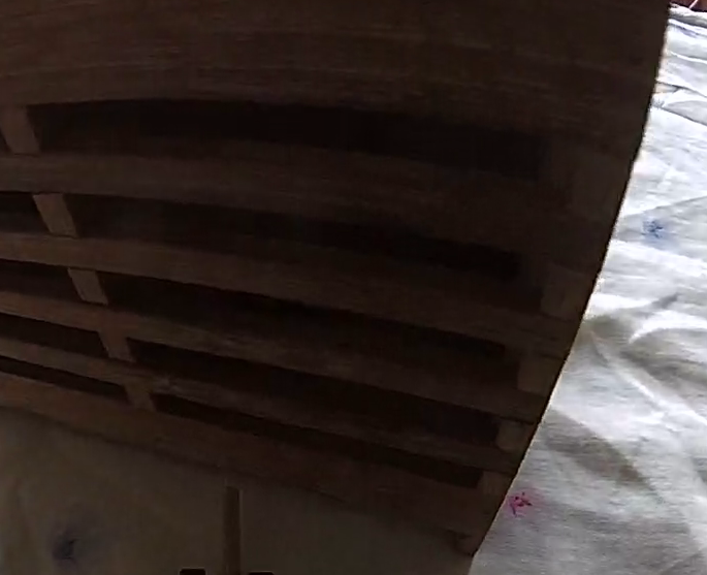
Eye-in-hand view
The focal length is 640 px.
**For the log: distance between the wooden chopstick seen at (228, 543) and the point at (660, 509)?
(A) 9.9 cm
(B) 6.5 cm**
A

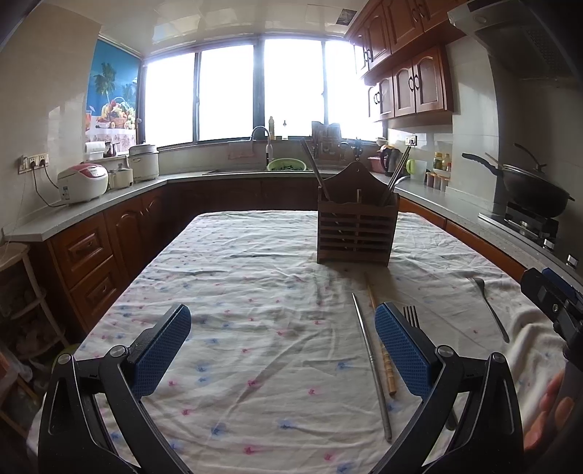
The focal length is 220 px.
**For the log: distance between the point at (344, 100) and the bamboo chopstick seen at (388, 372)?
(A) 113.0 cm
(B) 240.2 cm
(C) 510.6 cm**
B

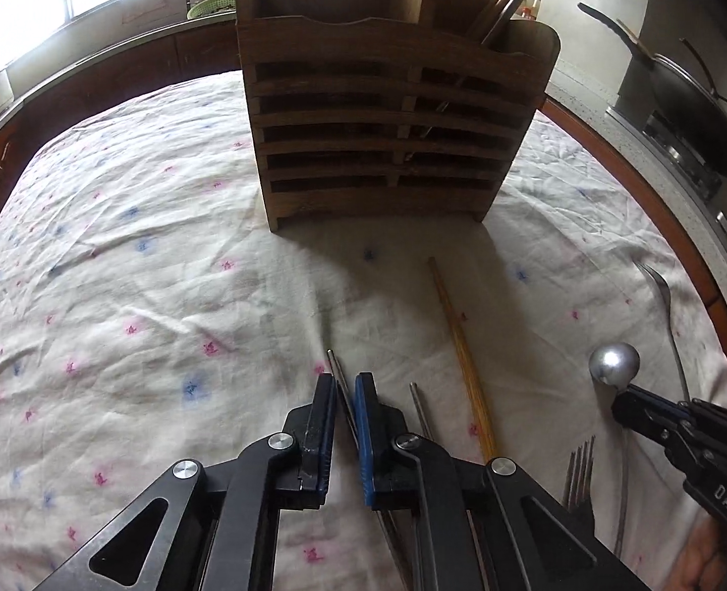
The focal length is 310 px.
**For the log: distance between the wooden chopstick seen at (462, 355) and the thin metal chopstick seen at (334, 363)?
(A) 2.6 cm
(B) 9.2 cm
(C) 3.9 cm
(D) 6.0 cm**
D

